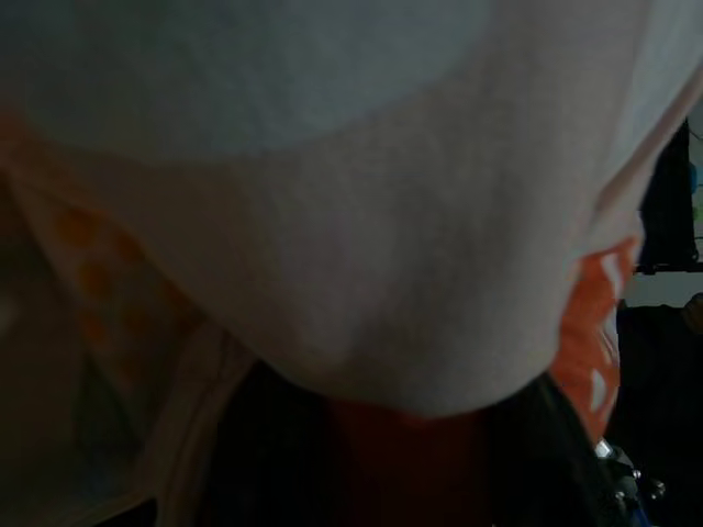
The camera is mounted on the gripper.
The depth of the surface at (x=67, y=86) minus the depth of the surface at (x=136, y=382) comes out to -3 centimeters.
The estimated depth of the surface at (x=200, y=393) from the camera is 7 centimeters.
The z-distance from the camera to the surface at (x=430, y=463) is 7 centimeters.
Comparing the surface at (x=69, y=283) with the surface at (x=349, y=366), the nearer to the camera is the surface at (x=349, y=366).
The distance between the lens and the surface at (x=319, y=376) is 6 centimeters.
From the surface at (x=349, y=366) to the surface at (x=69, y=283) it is 6 centimeters.
